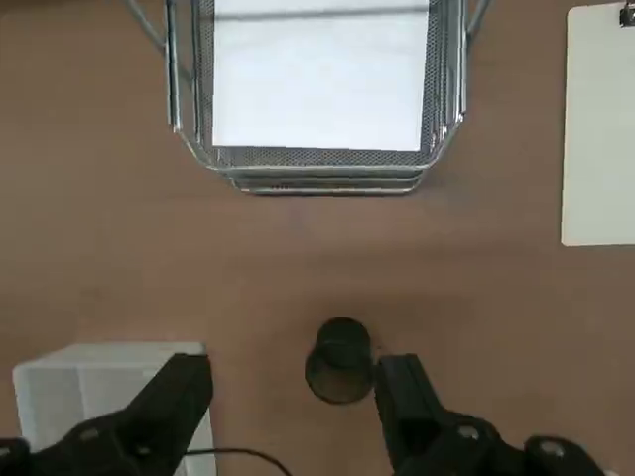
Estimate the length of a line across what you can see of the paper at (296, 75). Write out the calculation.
Physical span: about 20.9 cm
Edges: (214, 75), (424, 75)
Apparent span = 424 - 214 = 210 px
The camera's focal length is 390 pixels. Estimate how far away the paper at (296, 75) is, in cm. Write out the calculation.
Distance = focal length * physical span / apparent span = 390 * 20.9 / 210 = 38.8 cm
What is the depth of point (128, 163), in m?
0.576
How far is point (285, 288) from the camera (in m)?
0.576
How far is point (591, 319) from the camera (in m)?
0.539
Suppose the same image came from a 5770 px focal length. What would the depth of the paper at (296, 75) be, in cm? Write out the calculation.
Distance = focal length * physical span / apparent span = 5770 * 20.9 / 210 = 574.3 cm
